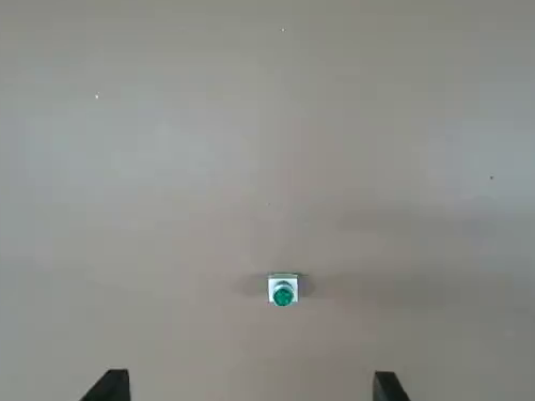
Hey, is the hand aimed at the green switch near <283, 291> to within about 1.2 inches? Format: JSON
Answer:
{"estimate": false}
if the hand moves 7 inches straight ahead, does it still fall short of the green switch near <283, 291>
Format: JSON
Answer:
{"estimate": true}
